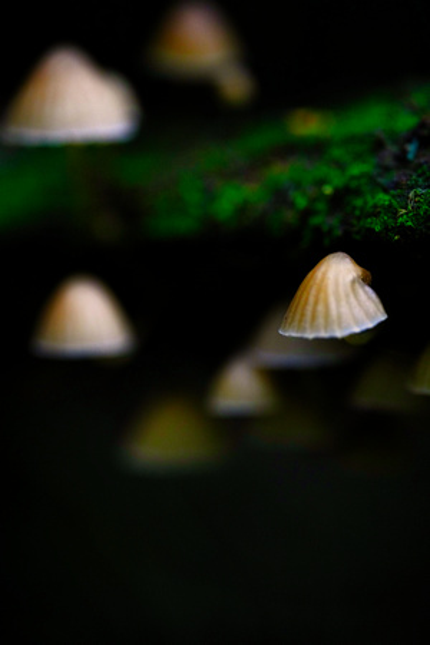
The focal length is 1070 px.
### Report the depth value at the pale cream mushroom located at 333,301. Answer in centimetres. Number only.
11.4

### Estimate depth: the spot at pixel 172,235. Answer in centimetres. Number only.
15.0

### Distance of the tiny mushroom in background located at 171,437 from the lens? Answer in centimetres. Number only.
16.0

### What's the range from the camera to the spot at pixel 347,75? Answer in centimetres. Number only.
18.3

